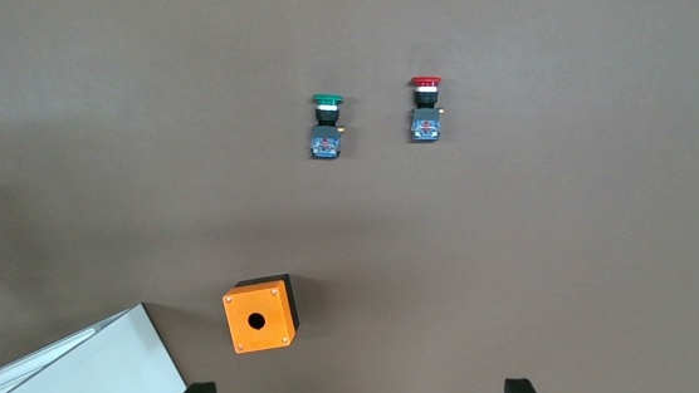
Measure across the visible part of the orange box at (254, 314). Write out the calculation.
Actual size ≈ 8.4 cm
Edges: (228, 320), (294, 307)
Apparent size = √((294 - 228)² + (320 - 307)²) = 67 px
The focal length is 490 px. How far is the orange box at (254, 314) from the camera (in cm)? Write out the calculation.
Distance = focal length · actual size / apparent size = 490 · 8.4 / 67 = 61.4 cm
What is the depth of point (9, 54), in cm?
62.3
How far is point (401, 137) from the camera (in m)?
0.633
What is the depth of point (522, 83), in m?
0.619
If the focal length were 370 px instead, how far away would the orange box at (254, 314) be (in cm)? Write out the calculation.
Distance = focal length · actual size / apparent size = 370 · 8.4 / 67 = 46.4 cm
